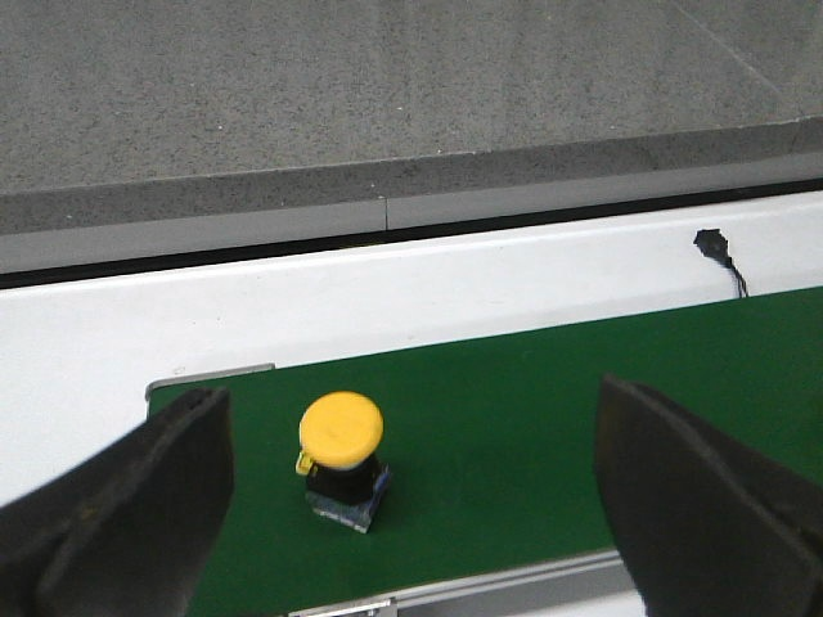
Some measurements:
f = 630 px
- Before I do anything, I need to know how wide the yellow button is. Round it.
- 4 cm
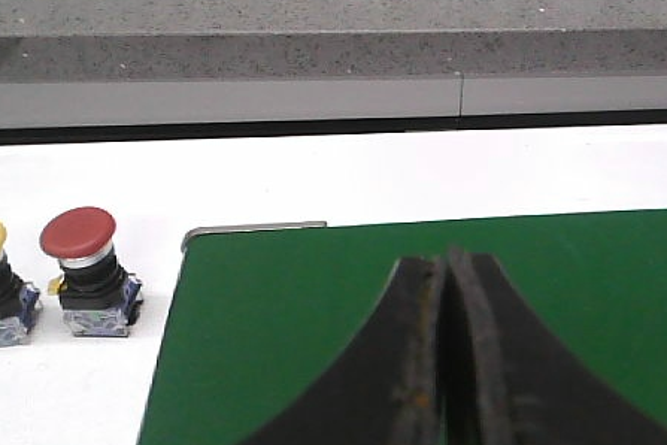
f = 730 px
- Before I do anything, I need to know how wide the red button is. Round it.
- 4 cm
